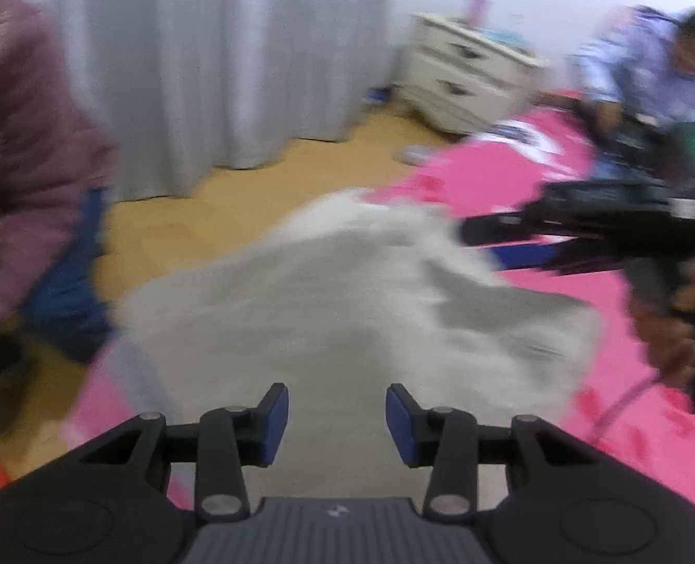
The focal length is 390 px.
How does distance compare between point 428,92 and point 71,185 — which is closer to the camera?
point 71,185

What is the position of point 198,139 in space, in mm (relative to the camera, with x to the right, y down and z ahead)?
(-447, -436, 1058)

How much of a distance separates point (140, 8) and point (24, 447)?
1.036 m

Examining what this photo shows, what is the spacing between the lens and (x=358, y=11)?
1.146 m

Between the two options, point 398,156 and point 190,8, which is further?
point 398,156

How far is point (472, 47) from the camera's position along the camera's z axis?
129.1 cm

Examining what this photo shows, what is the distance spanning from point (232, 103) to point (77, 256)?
0.820 m

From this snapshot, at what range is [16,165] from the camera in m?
0.313

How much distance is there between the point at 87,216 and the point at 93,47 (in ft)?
1.873

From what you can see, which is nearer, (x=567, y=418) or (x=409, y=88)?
(x=567, y=418)

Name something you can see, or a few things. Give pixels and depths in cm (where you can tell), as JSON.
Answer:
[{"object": "trousers", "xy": [334, 300]}, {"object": "pink bed cover", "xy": [609, 414], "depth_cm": 35.0}]

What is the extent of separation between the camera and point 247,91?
3.517 ft

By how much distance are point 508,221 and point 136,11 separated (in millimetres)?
978

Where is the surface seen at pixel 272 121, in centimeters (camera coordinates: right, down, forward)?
(-25.2, -55.2, 122.8)

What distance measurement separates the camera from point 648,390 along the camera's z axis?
1.255 ft

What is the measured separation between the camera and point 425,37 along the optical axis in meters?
1.387

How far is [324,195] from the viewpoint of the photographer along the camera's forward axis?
4.024ft

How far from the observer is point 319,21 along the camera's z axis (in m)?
1.089
